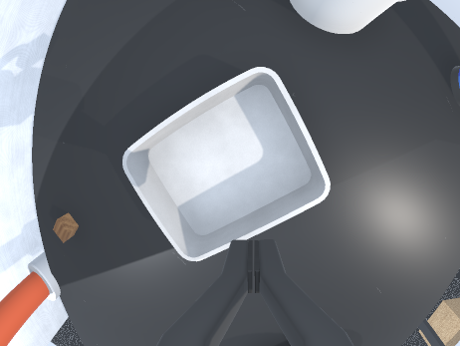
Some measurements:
- What lateral correction lines the TCP up with the spot at (438, 180), in inches? Just the number. Count left as positive.
= -9.6
- Side offset from my fingertips to the block located at (65, 227), in inches? Just the number. Count left as positive.
= 9.4
- Find the gripper-frame vertical offset from the pointing axis to the tray located at (227, 166). [inches] Just the number. Positive means up.
= 1.2
- Tell me whether the hand should shift up or down, as the wrist camera sees it, to point at the spot at (267, 128).
= up
- Would you say the spot at (409, 88) is less than 6 inches from the gripper's fingertips?
= no
